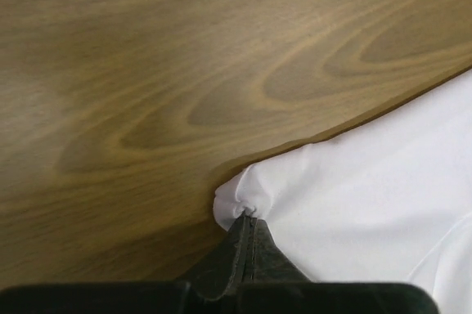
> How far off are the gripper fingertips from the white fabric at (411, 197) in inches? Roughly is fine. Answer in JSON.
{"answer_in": 4}
